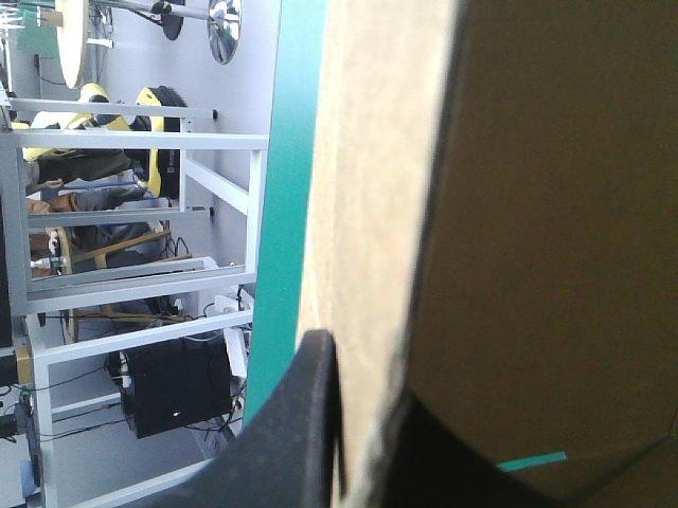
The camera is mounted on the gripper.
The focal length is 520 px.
Depth to the spot at pixel x=458, y=478, please. Report lengths in feet.
0.2

What's the distance from my viewpoint to the spot at pixel x=148, y=414, in feet?
9.4

How much depth separates the spot at pixel x=492, y=475 from the spot at pixel x=18, y=428, in feet?
7.0

please estimate depth for the spot at pixel x=152, y=355
Report lengths in feet.
9.5

